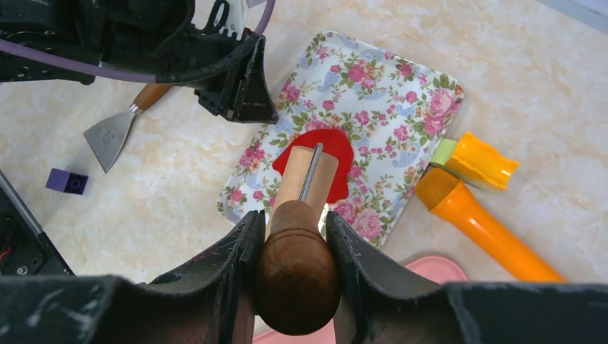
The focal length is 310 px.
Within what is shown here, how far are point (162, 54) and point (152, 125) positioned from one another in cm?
23.3

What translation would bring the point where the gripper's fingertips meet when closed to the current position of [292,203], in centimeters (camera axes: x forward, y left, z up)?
(0.6, 0.2, 0.6)

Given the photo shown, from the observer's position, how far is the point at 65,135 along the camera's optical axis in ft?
1.708

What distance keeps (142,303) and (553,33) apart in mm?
509

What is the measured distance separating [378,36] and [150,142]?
1.222ft

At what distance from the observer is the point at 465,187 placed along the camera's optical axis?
1.083 feet

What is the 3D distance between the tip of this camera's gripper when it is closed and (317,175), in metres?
0.095

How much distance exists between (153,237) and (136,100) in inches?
8.31

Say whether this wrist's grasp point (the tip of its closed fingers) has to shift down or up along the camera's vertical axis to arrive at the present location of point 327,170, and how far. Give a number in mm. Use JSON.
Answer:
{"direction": "up", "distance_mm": 23}

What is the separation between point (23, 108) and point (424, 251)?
0.709 metres

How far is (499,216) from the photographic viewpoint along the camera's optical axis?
1.155 feet

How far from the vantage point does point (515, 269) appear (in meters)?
0.319

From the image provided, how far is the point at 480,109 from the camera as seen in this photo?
38.0cm

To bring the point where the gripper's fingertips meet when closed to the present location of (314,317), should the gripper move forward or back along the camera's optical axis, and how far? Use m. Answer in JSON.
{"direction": "back", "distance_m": 0.101}

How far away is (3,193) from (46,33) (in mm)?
464

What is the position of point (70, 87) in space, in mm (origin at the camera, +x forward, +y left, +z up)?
(540, 412, 152)

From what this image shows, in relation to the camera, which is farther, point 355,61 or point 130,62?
point 355,61

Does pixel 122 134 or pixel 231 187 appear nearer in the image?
pixel 231 187

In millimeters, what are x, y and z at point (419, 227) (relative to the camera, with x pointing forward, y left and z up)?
(369, -137, -64)

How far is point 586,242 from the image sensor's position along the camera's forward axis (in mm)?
329

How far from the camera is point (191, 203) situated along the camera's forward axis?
44.1 centimetres

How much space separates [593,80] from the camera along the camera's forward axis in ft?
1.172

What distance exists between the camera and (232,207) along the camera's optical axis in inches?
16.72

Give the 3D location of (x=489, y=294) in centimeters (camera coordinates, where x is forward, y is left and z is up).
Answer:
(3.3, -2.0, -1.3)

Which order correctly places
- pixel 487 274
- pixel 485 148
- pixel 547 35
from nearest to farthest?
1. pixel 485 148
2. pixel 487 274
3. pixel 547 35

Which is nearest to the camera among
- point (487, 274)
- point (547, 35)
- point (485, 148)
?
point (485, 148)
